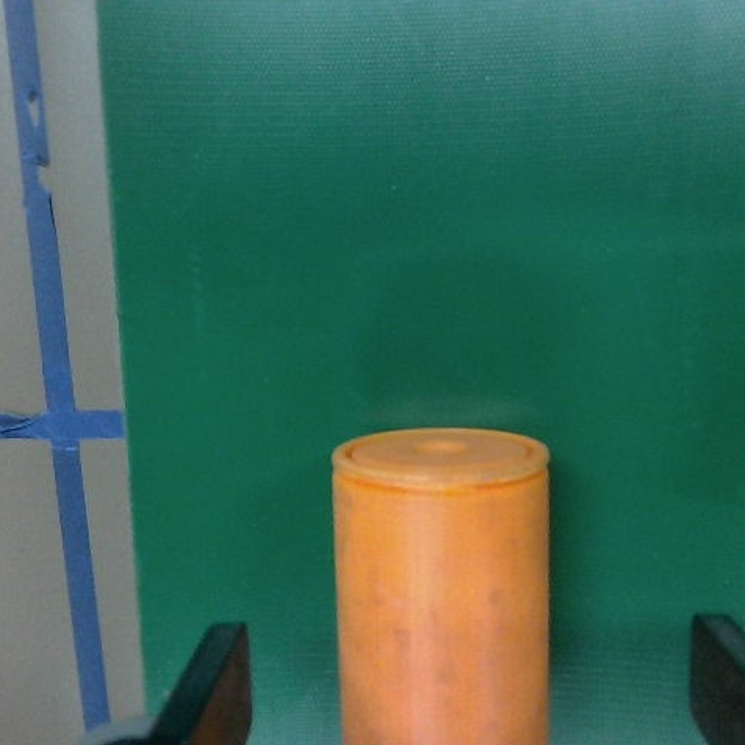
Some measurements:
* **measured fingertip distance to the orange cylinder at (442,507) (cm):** 4
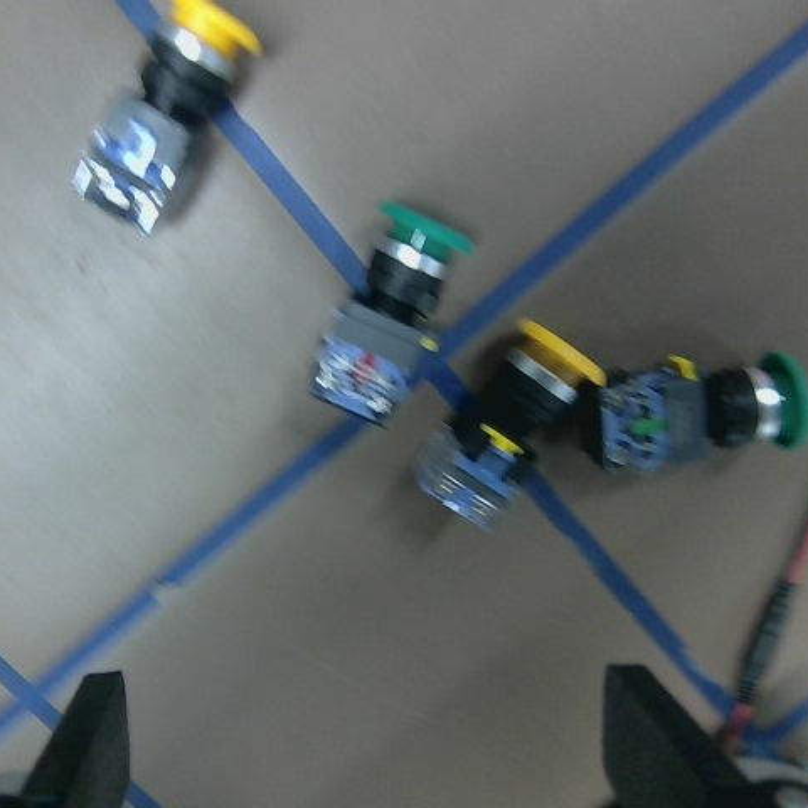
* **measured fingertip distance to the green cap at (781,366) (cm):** 23
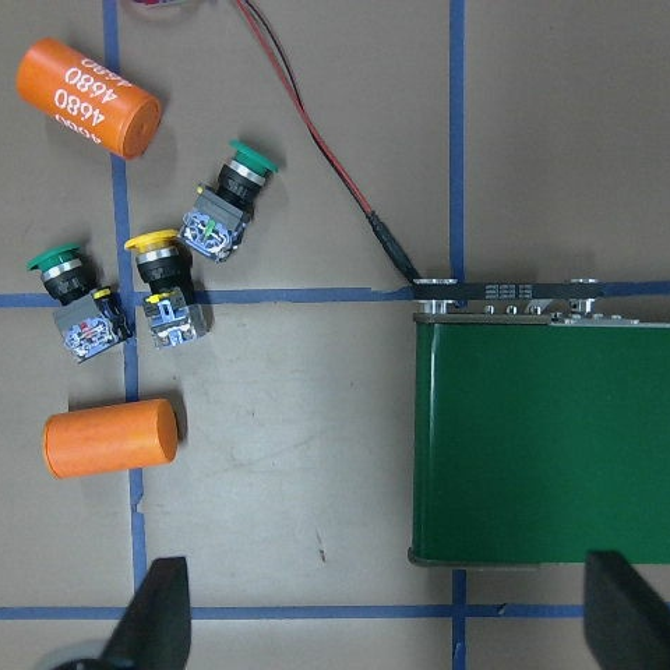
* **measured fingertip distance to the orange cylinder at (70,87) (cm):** 38
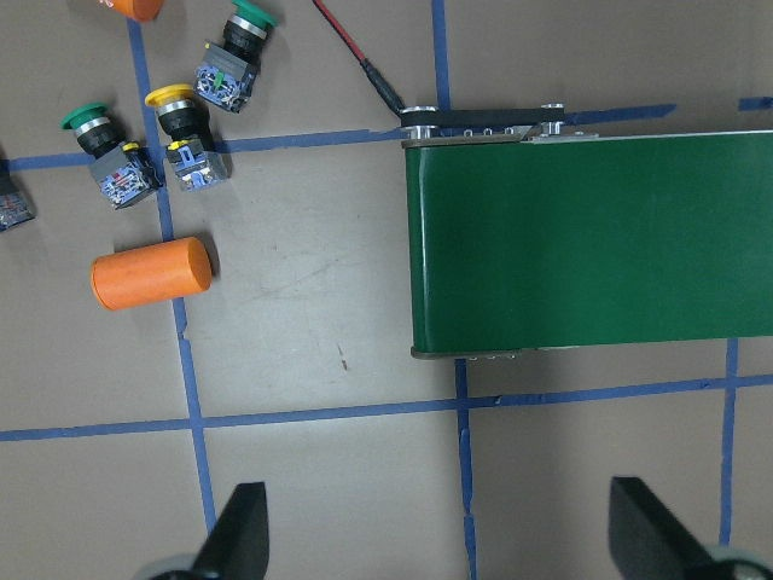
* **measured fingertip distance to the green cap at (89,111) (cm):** 41
